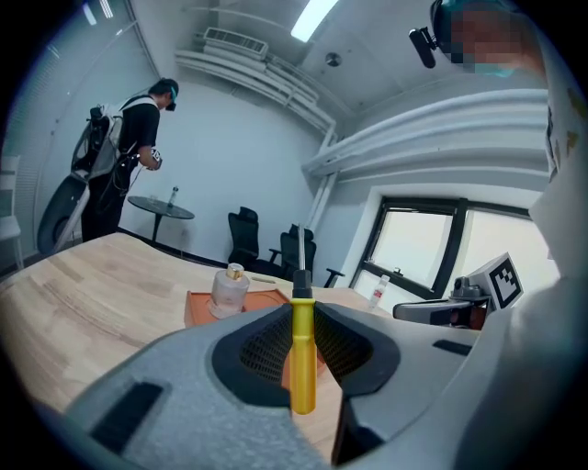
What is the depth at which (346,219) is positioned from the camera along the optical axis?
168.2 cm

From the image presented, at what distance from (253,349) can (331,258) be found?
171.5cm

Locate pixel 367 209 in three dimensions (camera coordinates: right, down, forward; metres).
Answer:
(0.806, -0.303, 1.492)

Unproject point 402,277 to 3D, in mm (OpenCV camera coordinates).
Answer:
(1027, 412, 1145)

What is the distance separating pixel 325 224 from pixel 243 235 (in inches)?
45.27

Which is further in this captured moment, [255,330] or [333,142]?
[333,142]

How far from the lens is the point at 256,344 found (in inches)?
2.48

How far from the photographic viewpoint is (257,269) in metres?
1.417

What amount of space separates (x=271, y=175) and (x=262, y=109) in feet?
3.670

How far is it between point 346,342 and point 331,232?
1.852 m

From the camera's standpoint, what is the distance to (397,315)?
155mm

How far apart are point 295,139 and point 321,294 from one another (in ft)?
7.565

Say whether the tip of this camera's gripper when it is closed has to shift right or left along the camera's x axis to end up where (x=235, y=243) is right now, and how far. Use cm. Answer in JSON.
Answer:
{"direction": "left", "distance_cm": 71.7}

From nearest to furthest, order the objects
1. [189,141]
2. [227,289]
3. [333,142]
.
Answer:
[227,289], [189,141], [333,142]

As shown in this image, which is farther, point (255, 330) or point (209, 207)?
point (209, 207)

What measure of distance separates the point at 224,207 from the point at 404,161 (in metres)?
2.241

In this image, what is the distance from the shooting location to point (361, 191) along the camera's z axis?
5.280 ft

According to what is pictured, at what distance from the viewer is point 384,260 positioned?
1401 millimetres

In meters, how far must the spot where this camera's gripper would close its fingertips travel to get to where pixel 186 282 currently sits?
0.428

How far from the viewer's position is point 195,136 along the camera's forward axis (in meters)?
1.400

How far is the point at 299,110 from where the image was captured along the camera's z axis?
1.623 meters

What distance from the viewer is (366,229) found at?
1.539 m

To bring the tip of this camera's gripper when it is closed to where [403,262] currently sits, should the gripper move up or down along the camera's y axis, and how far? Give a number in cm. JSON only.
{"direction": "down", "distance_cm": 22.5}

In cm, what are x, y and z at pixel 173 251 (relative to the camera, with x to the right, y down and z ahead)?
(-178.9, 23.1, 158.8)

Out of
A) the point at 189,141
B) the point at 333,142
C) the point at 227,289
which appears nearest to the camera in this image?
the point at 227,289

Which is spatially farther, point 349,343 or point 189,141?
point 189,141

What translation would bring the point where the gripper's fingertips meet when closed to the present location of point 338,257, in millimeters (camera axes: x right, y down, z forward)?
(474, 205, 1499)
